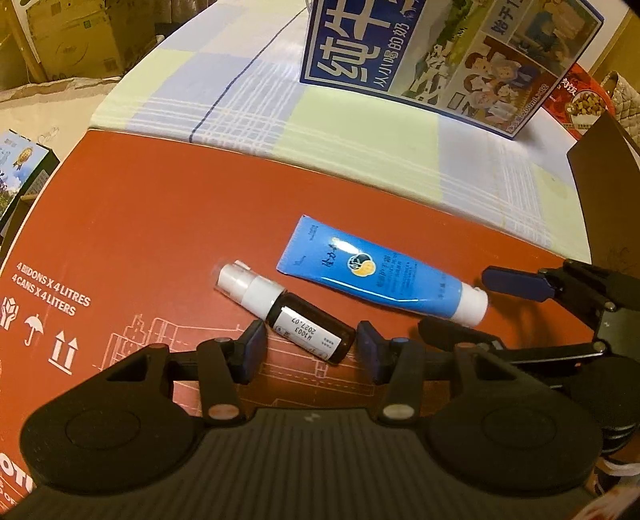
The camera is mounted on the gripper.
Find the distance between the point at (x=408, y=297) and the camera. Give it in mm. Number only. 179
Looking at this photo, is the point at (x=292, y=302) or the point at (x=257, y=139) farther from where the picture was taken? point at (x=257, y=139)
Camera-to-point at (x=109, y=234) range? Give it in mm. Number only. 180
Depth reading at the point at (x=66, y=252)? Give it in mm. Number only. 167
Quick one: depth of the point at (x=498, y=107)? Give it in mm. Number only. 262
